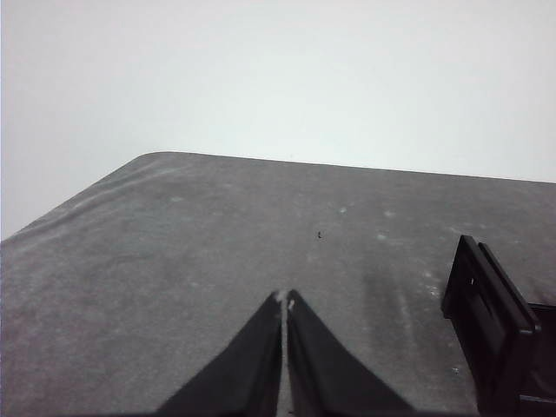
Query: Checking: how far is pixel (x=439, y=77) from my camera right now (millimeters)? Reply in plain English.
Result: The camera is separated from pixel (x=439, y=77) by 660 mm.
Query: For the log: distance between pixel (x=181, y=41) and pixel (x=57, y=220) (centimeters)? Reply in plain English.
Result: Going straight from pixel (x=181, y=41) to pixel (x=57, y=220) covers 37 cm.
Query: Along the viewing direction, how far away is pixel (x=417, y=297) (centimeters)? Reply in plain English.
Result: The range from the camera to pixel (x=417, y=297) is 38 cm.
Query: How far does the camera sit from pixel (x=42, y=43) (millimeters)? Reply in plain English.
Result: From the lens, pixel (x=42, y=43) is about 707 mm away.
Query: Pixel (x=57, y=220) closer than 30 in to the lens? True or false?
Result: true
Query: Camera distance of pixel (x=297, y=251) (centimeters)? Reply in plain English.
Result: The distance between the lens and pixel (x=297, y=251) is 45 cm.
